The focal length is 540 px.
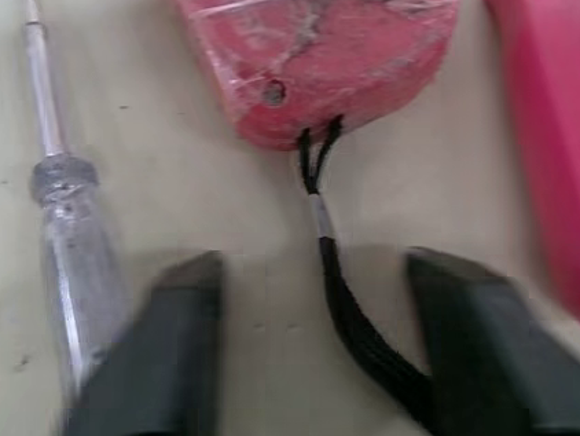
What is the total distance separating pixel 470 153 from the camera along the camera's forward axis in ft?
0.378

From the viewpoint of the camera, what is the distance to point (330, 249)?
0.338 ft

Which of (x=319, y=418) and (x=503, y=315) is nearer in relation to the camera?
(x=503, y=315)

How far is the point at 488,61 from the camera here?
0.408 feet

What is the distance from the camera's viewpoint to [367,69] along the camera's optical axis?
3.92 inches

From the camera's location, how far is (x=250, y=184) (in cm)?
11.0

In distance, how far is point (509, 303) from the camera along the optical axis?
0.073 meters

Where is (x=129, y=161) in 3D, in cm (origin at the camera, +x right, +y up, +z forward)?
(-3.3, 1.1, 10.9)

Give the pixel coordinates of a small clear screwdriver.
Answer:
[73, 264]

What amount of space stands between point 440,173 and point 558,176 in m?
0.022

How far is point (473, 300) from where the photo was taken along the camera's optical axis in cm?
7.4

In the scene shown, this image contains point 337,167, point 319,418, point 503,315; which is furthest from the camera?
point 337,167

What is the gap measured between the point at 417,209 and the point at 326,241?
20 mm

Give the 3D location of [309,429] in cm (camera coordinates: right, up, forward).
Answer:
(0.3, -3.5, 9.1)

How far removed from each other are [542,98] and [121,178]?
85 millimetres

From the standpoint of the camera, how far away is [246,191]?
0.109 meters

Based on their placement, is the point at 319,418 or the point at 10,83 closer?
the point at 319,418
